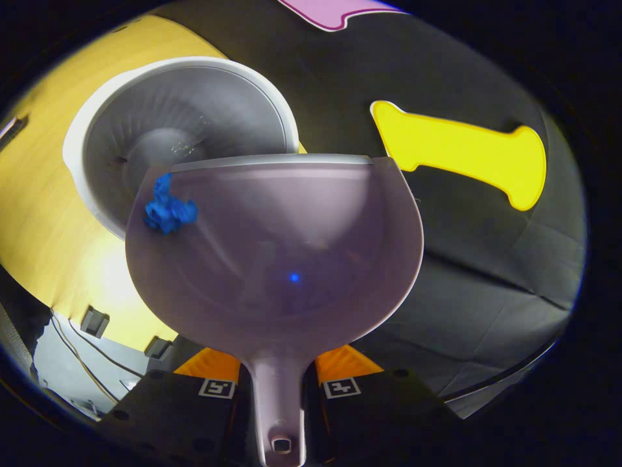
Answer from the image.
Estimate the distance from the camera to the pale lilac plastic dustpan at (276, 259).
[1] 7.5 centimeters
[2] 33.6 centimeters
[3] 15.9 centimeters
[3] 15.9 centimeters
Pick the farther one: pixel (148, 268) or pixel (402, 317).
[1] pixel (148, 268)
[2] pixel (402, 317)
[2] pixel (402, 317)
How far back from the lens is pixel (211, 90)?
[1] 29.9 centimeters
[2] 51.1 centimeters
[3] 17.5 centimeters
[3] 17.5 centimeters
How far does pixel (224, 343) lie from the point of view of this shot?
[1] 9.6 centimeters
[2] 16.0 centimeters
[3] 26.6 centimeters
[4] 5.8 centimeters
[1] 9.6 centimeters
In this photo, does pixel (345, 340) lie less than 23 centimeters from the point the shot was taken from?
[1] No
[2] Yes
[2] Yes
